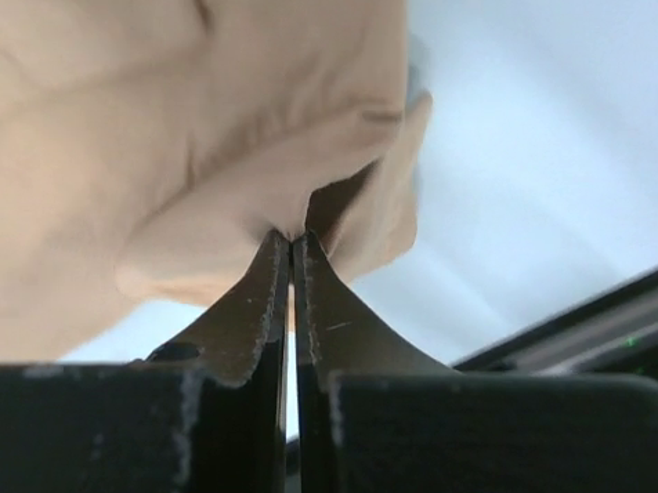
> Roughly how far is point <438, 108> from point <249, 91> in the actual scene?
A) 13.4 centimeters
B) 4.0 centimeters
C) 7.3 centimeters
C
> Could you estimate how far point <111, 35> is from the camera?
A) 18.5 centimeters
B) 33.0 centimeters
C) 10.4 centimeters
A
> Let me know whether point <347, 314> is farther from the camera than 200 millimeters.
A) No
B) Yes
A
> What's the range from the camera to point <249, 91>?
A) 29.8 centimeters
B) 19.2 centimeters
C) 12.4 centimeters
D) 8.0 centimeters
B
